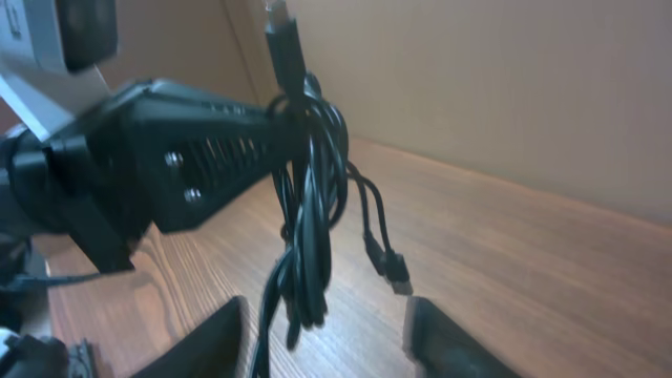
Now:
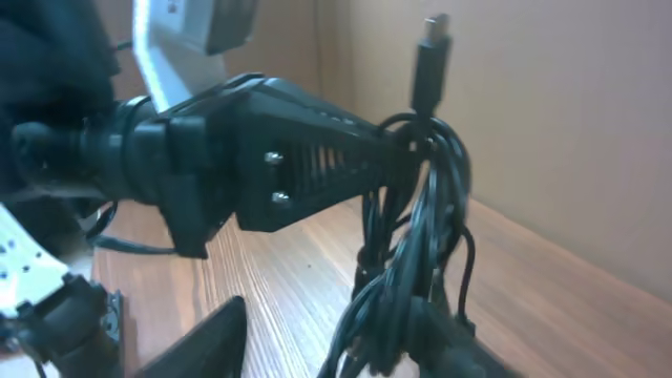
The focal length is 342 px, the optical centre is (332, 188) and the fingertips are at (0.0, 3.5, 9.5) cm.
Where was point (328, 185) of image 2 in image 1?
[236, 173]
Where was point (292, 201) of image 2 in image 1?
[205, 196]
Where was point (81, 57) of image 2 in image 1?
out of view
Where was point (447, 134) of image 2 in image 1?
[320, 104]
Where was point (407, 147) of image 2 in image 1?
[295, 122]
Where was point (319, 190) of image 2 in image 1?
[229, 180]
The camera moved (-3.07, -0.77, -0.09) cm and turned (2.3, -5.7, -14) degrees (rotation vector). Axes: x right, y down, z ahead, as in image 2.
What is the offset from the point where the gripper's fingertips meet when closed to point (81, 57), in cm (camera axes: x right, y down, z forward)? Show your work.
Same point in image 1: out of view, so can't triangulate
Estimated depth ≈ 16.3 cm
Right of the camera = (x - centre x) · depth / focal length = (81 - 332) · 16.3 / 342 = -12.0 cm
Down from the camera = (y - centre y) · depth / focal length = (57 - 188) · 16.3 / 342 = -6.2 cm
From the fingertips = (right, down, depth) - fingertips = (-12.0, -6.2, 16.3) - (0.0, 3.5, 9.5) = (-12.0, -9.7, 6.8) cm
Would closing now pinch that exact spot? no
